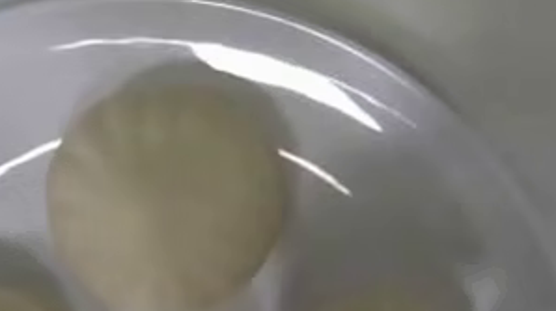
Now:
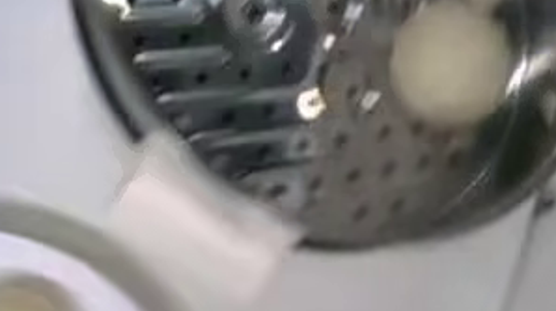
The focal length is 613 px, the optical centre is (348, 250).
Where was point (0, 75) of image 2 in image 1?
out of view
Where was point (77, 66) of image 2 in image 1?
out of view
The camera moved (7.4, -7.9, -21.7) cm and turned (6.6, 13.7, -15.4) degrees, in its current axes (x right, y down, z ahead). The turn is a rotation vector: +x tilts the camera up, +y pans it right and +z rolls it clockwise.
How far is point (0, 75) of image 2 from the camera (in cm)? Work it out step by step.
Match in image 1: out of view, so can't triangulate
Depth by eye ≈ 43.0 cm
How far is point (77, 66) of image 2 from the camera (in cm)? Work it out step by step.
Match in image 1: out of view, so can't triangulate
Depth by eye ≈ 44.8 cm
